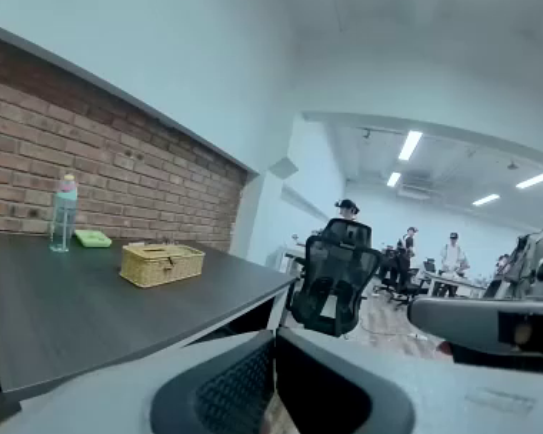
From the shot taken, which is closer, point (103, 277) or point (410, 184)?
point (103, 277)

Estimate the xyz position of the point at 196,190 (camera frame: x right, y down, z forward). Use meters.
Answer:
(-0.532, -0.189, 1.486)

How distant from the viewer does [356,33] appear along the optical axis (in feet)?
5.970

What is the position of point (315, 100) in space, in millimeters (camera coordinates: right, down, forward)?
(414, -1130, 1920)

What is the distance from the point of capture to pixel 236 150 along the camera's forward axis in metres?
1.586

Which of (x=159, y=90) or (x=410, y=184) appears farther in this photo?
(x=410, y=184)

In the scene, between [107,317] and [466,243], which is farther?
[466,243]

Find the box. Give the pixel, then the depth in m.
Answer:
(162,266), 0.633 m

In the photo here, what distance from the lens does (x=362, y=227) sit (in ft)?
4.350

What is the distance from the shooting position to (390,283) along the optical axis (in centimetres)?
399.3

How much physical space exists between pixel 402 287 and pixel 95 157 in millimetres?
4699

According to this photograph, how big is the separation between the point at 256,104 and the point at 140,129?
0.986m

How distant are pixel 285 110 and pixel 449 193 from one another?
523.4 centimetres

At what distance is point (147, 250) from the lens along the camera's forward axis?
647 millimetres

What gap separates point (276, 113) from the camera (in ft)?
6.518

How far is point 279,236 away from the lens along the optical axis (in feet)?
9.266

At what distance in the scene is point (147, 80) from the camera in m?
0.833

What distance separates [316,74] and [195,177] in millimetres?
1612
